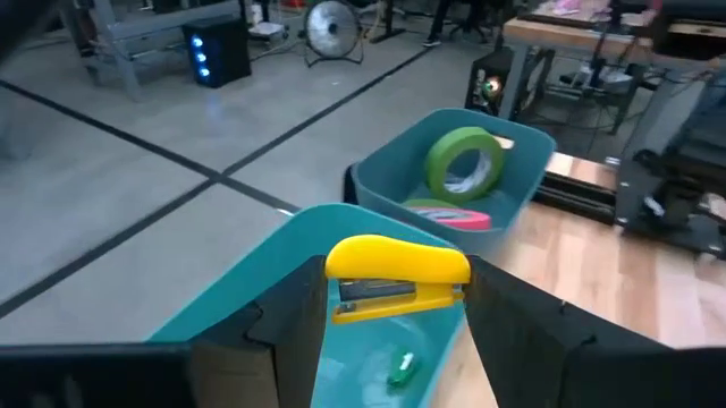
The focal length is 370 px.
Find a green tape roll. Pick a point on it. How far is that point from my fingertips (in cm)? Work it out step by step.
Where the fingertips would meet: pixel (399, 271), depth: about 11.0 cm
Green tape roll: pixel (457, 190), depth: about 56.0 cm
Forward = object depth - fingertip depth = 56.0 - 11.0 = 45.0 cm
Right of the fingertips: about 13.1 cm
Down from the fingertips: about -4.4 cm
Straight-line distance = sqrt(forward^2 + right^2 + down^2) = sqrt(45.0^2 + 13.1^2 + (-4.4)^2) = 47.1 cm
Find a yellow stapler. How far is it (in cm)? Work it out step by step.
Pixel: (402, 277)
Edge pixels: (339, 281), (468, 261)
Size in the image = sqrt((468 - 339)^2 + (281 - 261)^2) = 131 px
Physical size: about 3.6 cm
Depth = focal length * physical size / size in the image = 370 * 3.6 / 131 = 10.2 cm
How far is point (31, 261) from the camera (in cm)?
157.2
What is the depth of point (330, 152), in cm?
230.1
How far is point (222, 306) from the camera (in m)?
0.311
